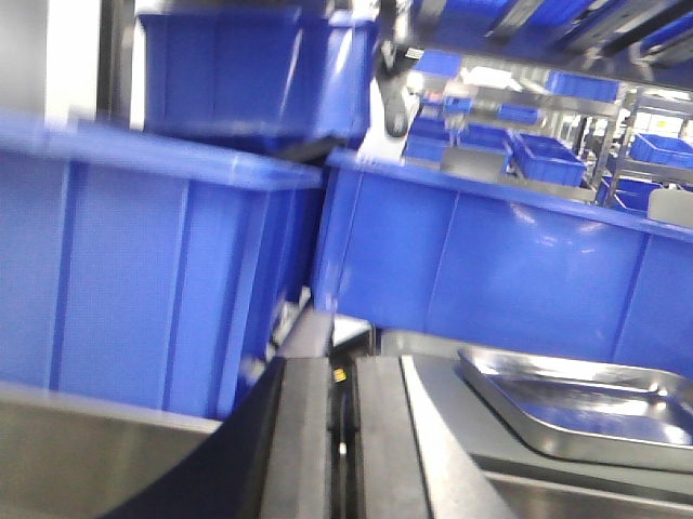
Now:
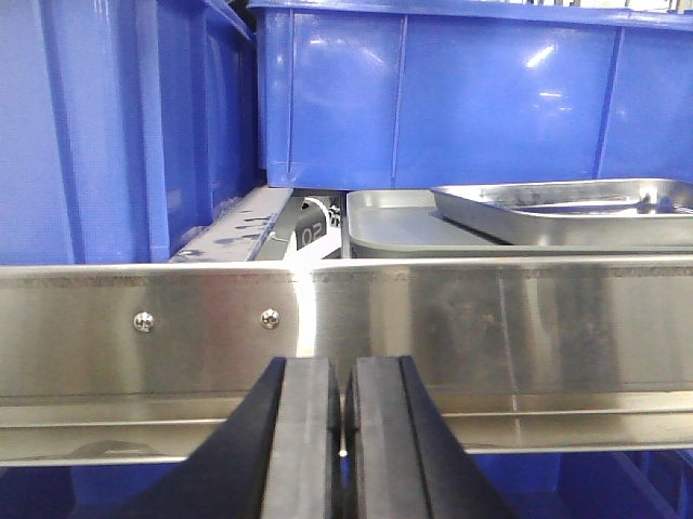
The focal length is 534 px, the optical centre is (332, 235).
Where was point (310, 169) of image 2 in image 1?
[353, 300]
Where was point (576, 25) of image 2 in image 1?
[608, 224]
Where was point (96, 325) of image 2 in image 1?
hidden
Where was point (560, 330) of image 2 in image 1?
out of view
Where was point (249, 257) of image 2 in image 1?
hidden
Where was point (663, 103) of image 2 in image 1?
[682, 301]
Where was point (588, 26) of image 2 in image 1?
[619, 227]
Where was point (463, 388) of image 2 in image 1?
out of view
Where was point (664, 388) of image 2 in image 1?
out of view
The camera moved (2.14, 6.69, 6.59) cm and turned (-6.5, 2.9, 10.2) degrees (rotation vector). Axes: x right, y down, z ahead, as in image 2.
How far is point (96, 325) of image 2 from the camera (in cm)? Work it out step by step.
In image 1: hidden, so can't triangulate
Depth ≈ 24.2 cm
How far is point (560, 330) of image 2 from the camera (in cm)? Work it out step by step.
In image 1: out of view, so can't triangulate
Depth ≈ 24.7 cm
